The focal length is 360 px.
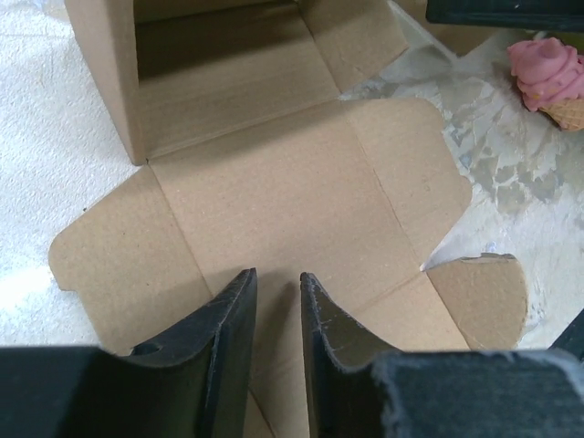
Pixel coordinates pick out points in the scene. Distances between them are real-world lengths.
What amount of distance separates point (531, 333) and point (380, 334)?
0.350 ft

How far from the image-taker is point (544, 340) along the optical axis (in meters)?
0.211

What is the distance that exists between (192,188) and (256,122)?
0.146 feet

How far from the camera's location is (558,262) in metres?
0.229

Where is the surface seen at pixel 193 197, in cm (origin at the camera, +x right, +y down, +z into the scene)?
(-4.4, -1.0, 15.1)

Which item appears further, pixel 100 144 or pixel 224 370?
pixel 100 144

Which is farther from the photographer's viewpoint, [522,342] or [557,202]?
[557,202]

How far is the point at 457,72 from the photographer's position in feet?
0.745

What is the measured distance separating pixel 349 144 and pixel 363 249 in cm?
5.5

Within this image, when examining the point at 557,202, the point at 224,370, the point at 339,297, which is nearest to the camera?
the point at 224,370

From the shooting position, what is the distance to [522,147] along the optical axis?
0.237 meters

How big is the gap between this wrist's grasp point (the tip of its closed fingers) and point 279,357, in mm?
33

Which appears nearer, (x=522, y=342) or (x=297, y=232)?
(x=297, y=232)

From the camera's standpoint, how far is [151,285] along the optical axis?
13.9 centimetres

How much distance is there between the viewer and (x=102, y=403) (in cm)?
3.8

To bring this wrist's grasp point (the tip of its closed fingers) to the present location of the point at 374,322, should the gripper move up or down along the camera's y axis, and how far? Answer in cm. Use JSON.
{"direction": "down", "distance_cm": 2.4}

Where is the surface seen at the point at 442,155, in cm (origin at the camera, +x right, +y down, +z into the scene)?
(8.5, -3.9, 20.8)

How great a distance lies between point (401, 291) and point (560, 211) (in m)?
0.146

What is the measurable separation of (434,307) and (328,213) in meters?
0.075

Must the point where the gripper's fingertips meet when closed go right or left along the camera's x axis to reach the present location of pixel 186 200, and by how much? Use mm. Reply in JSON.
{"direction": "left", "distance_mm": 39}

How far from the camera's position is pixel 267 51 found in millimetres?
178

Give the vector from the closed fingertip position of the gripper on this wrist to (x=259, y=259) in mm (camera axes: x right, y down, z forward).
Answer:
(-9, -8, 8)

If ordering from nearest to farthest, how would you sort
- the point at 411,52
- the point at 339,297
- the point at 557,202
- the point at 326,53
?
the point at 339,297 → the point at 326,53 → the point at 411,52 → the point at 557,202

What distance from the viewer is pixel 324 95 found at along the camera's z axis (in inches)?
7.28

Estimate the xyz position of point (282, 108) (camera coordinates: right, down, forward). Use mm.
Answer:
(-8, -56, 175)

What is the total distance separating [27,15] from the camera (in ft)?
0.461

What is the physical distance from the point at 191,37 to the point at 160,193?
7.6 cm
